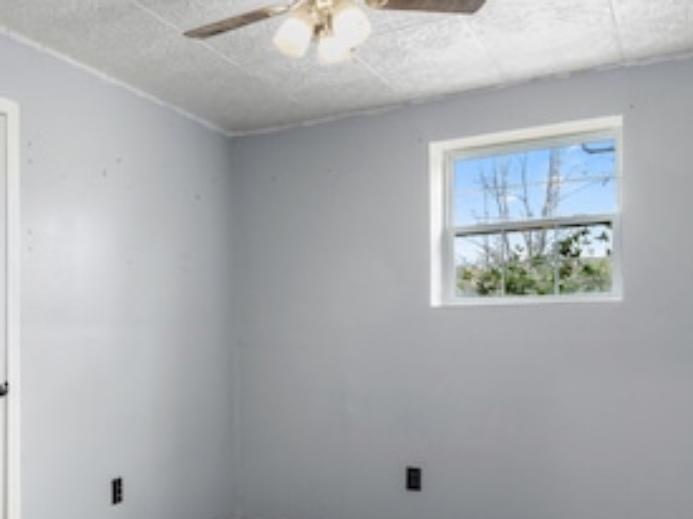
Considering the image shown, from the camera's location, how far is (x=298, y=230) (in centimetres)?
438

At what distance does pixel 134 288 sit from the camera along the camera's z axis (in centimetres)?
367

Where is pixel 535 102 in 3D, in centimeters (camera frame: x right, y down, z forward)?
(86, -73, 395)

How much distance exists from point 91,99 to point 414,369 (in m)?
2.13

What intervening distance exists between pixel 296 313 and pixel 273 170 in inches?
34.0

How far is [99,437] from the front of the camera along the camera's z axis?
332cm

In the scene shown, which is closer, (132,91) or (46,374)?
(46,374)

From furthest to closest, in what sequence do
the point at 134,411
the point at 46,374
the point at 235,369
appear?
the point at 235,369 → the point at 134,411 → the point at 46,374

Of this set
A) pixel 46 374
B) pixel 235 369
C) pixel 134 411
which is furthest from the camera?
pixel 235 369

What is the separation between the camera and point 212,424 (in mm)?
4231

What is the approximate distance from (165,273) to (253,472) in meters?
1.36

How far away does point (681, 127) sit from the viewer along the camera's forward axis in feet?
12.1

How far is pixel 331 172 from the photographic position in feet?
14.2

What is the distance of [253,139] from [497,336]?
1.84m

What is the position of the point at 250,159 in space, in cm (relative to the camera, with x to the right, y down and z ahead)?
(-60, -59, 456)

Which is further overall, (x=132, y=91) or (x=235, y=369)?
(x=235, y=369)

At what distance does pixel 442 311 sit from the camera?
4021 millimetres

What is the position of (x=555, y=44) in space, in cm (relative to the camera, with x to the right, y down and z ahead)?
(84, -89, 350)

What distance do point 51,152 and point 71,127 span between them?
0.63 feet

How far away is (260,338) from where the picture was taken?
174 inches

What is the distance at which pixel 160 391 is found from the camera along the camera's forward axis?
149 inches

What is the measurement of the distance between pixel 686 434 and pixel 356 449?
5.09ft
